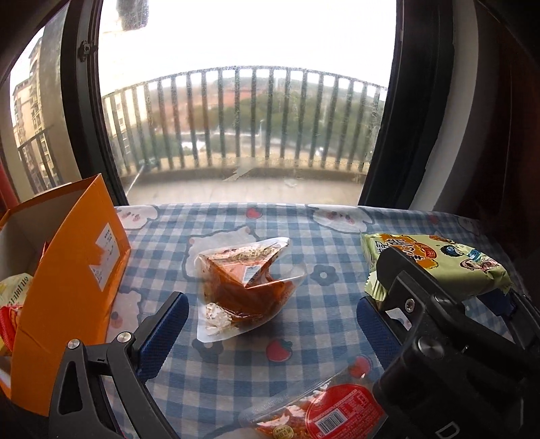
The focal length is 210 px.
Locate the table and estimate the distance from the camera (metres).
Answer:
(337, 230), 0.290 metres

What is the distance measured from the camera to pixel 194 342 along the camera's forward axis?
0.166m

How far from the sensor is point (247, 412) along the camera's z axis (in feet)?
0.403

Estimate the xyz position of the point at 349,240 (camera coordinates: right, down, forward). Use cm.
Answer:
(10.7, 0.7, 27.5)

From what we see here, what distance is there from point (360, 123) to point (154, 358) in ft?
1.772

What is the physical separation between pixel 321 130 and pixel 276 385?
49.1 centimetres

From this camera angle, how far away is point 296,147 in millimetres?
468

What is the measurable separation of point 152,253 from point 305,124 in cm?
41.1

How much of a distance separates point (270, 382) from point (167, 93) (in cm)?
54.8

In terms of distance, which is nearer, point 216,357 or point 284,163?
point 216,357

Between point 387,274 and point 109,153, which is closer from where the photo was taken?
point 387,274

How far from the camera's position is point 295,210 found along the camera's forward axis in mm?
314

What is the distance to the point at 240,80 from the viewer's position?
1.151 ft

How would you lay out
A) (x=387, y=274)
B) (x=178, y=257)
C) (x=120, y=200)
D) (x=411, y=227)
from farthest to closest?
1. (x=120, y=200)
2. (x=411, y=227)
3. (x=178, y=257)
4. (x=387, y=274)

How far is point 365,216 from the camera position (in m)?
0.314

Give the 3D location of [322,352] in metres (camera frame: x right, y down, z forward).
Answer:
(0.046, 0.108, 0.166)

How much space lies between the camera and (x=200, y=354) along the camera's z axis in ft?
0.518

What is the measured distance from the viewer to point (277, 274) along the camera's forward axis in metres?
0.229
